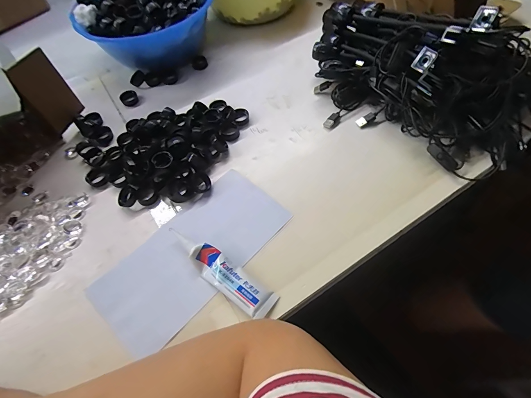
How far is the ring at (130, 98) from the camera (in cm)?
53.0
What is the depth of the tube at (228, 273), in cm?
34.7
